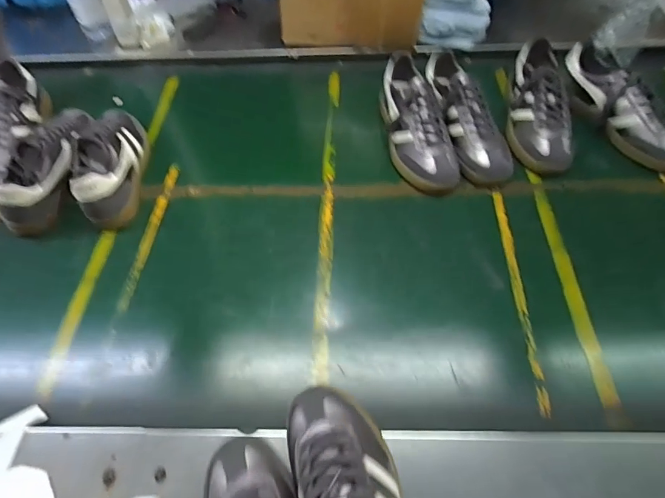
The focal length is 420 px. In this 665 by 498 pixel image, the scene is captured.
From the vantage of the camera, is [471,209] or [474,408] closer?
[474,408]

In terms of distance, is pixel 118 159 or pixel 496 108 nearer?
pixel 118 159

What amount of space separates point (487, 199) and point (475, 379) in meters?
0.316

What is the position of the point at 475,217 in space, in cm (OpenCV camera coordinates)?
(23.2, -5.1, 68.8)

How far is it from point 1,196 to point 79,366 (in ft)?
0.940

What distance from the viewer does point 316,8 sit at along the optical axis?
2.809 feet

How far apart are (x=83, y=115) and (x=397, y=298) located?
682 millimetres

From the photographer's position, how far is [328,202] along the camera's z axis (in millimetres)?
707

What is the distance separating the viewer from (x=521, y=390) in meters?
0.518

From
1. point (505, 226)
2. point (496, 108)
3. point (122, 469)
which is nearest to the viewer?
point (122, 469)

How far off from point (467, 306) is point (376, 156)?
1.702 ft

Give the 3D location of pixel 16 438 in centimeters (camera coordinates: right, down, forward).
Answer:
(-35.9, 21.6, 48.4)

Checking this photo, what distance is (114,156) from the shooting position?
68.1cm

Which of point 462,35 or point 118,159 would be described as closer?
point 118,159

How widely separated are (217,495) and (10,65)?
2.943 ft

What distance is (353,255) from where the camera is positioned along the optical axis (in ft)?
2.130

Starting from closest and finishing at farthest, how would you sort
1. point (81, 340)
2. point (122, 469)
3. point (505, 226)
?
point (122, 469)
point (81, 340)
point (505, 226)

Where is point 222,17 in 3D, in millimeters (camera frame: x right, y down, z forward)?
(-274, -577, 1053)

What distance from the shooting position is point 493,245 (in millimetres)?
650

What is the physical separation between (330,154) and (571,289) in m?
0.451

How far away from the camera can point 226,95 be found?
0.860 meters

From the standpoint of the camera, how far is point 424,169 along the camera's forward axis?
706 mm

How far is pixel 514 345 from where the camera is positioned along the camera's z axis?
54.0cm
